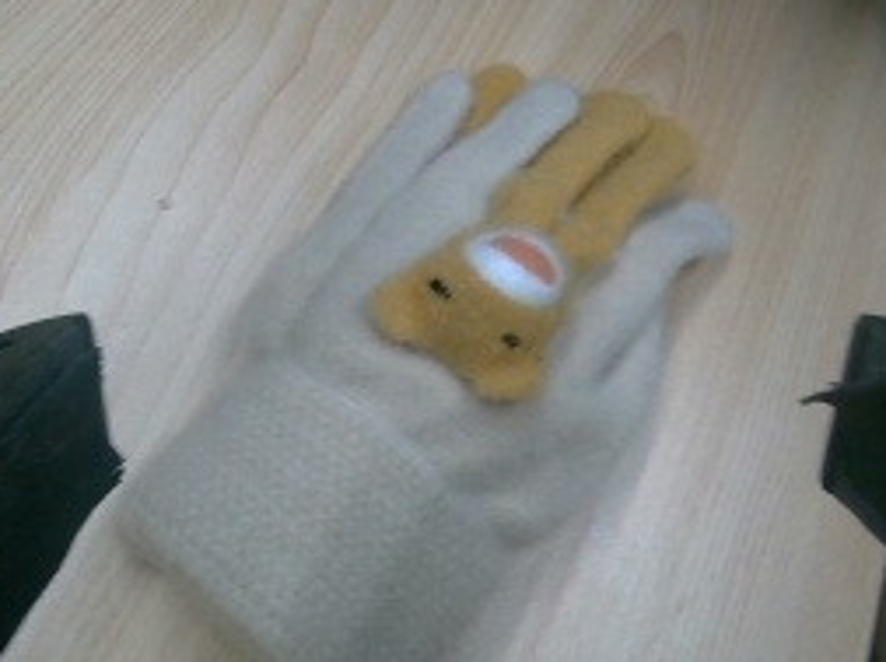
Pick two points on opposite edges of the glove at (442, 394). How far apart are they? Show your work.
Physical size ≈ 9.4 cm
Endpoints: (282, 262), (579, 507)
Size in pixels = √((579 − 282)² + (507 − 262)²) = 385 px
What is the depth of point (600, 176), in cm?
22.2
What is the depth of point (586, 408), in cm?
18.0
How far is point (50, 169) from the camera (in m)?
0.22
